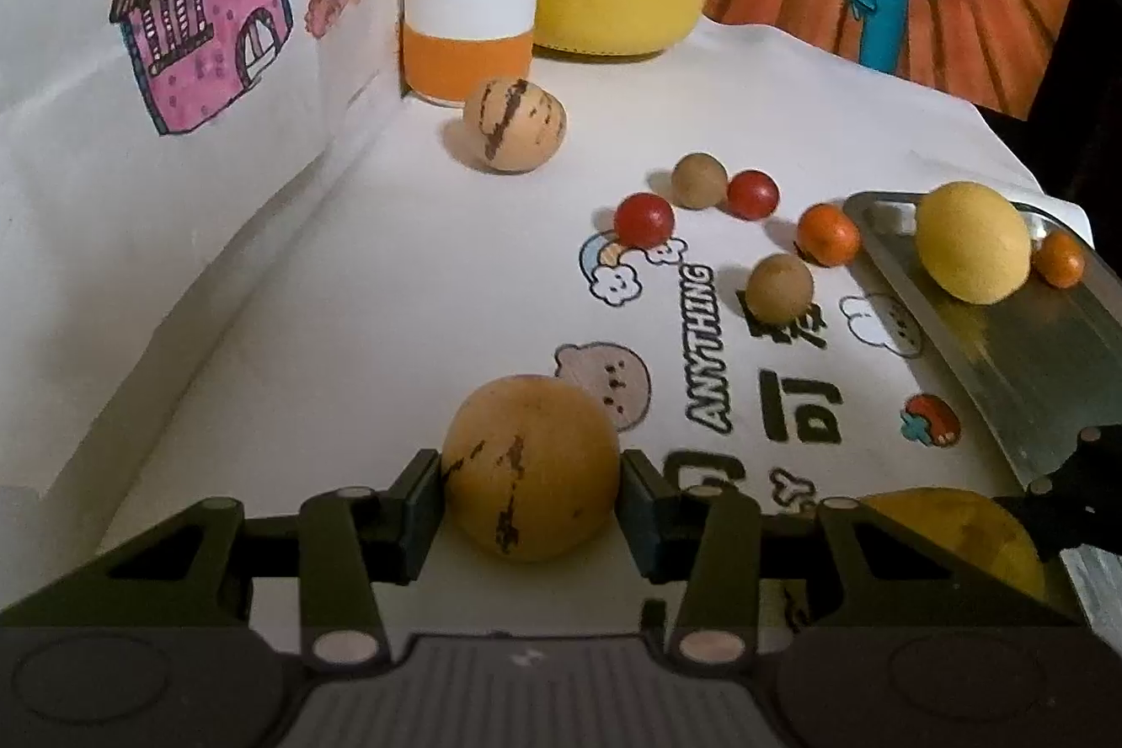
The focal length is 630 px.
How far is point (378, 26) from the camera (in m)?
0.299
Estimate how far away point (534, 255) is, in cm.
25.3
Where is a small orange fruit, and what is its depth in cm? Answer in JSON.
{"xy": [1059, 260], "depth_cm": 25.4}
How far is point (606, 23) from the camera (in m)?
0.385
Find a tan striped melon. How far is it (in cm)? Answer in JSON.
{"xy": [530, 466], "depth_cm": 13.6}
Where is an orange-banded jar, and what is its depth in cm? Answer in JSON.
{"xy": [470, 21], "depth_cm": 31.4}
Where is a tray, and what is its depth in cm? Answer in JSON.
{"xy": [1029, 354], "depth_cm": 22.4}
